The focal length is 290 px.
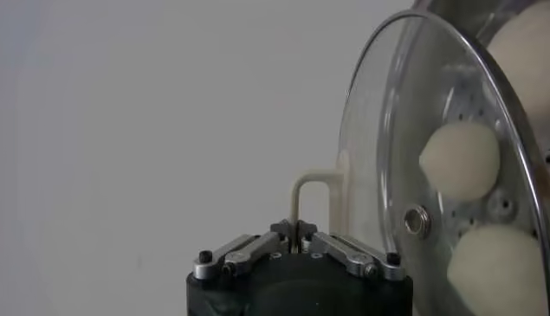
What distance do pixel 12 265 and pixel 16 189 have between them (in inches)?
5.98

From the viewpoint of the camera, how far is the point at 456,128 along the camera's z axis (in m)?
0.27

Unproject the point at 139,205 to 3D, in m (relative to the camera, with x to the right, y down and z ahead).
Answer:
(-0.264, 0.093, 0.555)

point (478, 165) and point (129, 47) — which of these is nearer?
point (478, 165)

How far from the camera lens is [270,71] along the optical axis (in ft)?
1.80

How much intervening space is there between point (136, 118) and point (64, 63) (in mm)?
167

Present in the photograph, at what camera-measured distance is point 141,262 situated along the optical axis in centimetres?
56.1

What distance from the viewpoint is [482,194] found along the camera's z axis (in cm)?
24.2

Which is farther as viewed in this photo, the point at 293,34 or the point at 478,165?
the point at 293,34

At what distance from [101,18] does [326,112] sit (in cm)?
45.9

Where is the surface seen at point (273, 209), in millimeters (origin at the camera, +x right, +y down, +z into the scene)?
(-3, 100, 558)

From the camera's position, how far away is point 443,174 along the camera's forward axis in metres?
0.27

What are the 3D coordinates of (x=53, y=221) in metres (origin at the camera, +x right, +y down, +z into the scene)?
(-0.437, 0.124, 0.557)

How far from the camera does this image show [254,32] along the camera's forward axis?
0.54 m

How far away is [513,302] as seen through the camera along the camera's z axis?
0.553 ft

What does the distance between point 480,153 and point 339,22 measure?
1.352 feet

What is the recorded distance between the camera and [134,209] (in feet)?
1.82

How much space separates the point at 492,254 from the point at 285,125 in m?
0.41

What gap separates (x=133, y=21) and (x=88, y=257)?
46.7 cm

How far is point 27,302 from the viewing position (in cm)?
56.4
